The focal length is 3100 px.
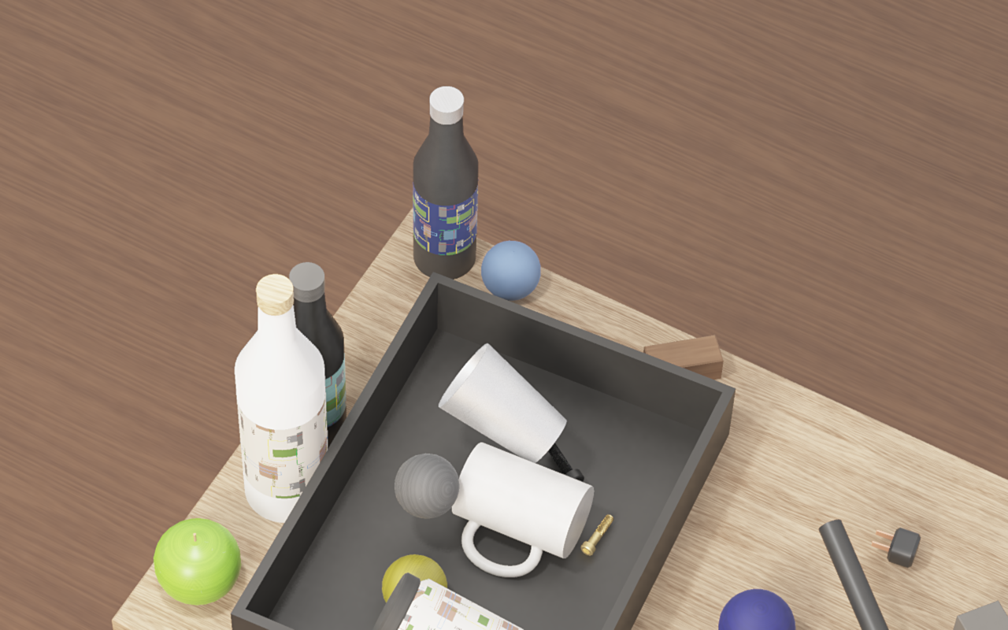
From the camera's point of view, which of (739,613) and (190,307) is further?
(190,307)

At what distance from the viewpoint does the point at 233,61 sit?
4.30m

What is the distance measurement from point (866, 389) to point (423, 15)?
857 millimetres

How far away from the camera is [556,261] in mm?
4115

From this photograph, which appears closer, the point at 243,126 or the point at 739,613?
the point at 739,613

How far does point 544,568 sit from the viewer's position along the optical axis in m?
2.74

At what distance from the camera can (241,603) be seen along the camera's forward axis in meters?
2.63

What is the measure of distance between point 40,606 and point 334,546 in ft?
3.70

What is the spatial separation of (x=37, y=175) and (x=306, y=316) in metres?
1.60

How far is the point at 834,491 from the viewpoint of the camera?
2.80m

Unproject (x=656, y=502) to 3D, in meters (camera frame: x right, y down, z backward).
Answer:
(0.137, 0.169, -2.785)

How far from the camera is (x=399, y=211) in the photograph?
13.639 feet

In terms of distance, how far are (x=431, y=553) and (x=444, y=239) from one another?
1.015 ft

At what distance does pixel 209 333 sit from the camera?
13.230ft

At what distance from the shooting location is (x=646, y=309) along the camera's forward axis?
160.32 inches

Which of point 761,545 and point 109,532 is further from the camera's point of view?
point 109,532

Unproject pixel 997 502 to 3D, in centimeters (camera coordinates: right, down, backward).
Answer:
(44.5, 16.9, -279.8)
